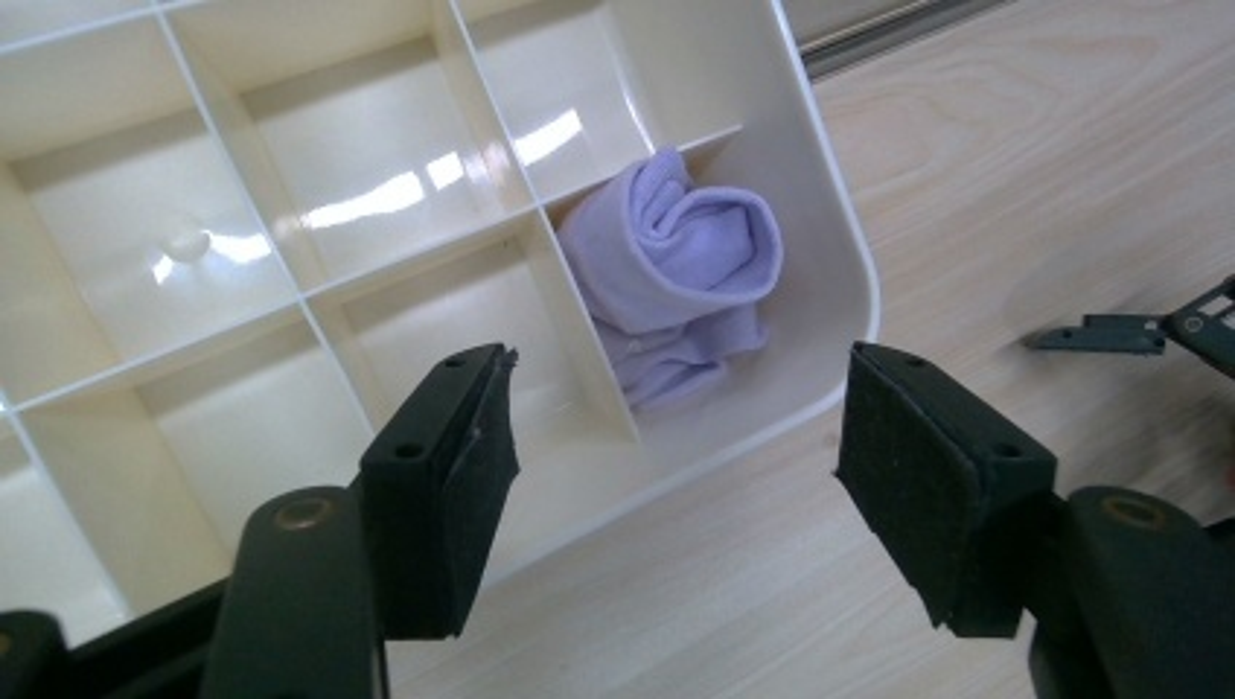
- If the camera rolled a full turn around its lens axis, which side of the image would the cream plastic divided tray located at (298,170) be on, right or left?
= left
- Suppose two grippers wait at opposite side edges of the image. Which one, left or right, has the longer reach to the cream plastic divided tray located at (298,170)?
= right
